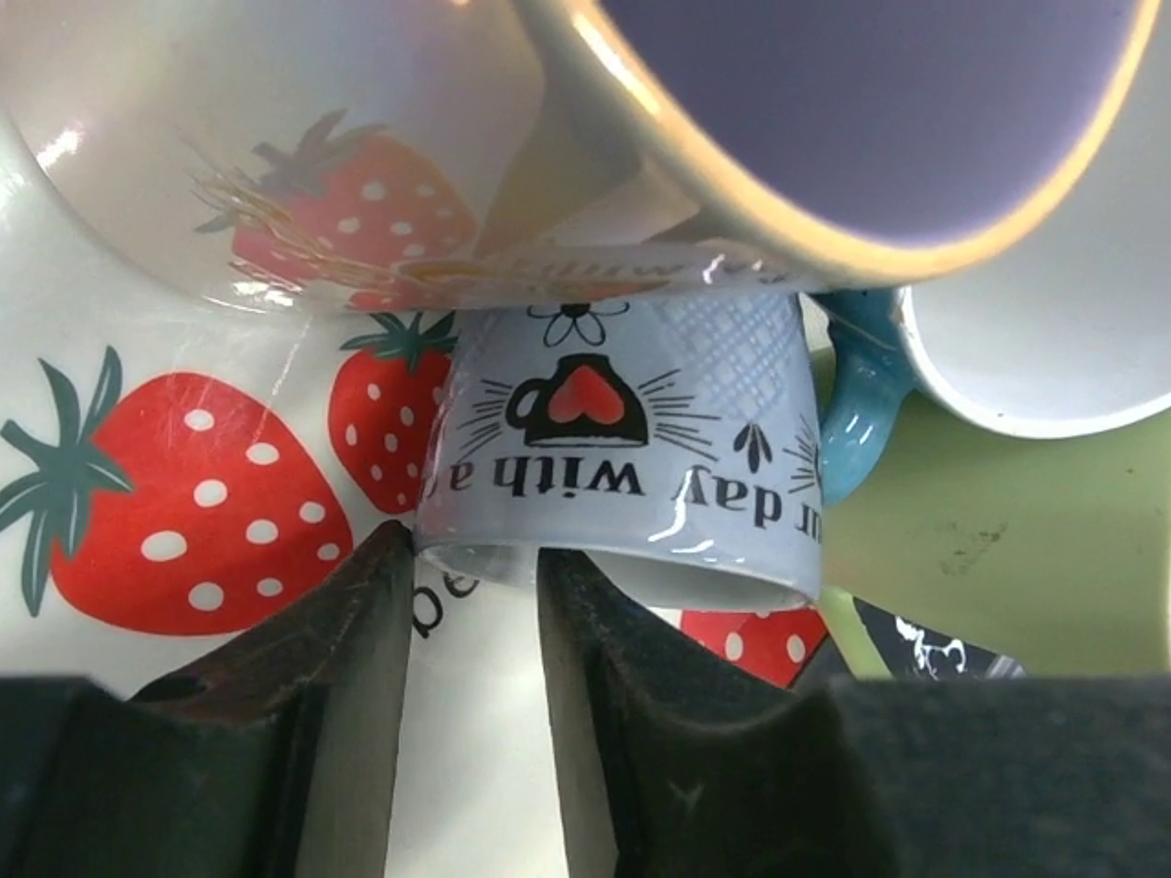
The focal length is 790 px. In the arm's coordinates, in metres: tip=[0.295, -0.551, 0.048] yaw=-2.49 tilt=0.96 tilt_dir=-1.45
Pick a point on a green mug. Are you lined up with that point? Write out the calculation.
Green mug: pixel (1073, 549)
Where the gripper would land if lowered vertically: (412, 522)
Gap right in the image ~ 0.091 m
Gap up in the image ~ -0.001 m
Image right, in the arm's axes = (cos(yaw), sin(yaw)) = (cos(-2.49), sin(-2.49)) = (-0.795, -0.606)
Image up, in the arm's axes = (-sin(yaw), cos(yaw)) = (0.606, -0.795)
Move = gap right * image right + gap up * image up = 0.091 * (-0.795, -0.606) + (-0.001) * (0.606, -0.795) = (-0.073, -0.054) m
Target = tip + move = (0.295, -0.551) + (-0.073, -0.054) = (0.222, -0.605) m
Length of the move = sqrt((-0.073)**2 + (-0.054)**2) = 0.091 m
Lined up (within 0.02 m)? 0.091 >= 0.02, so no
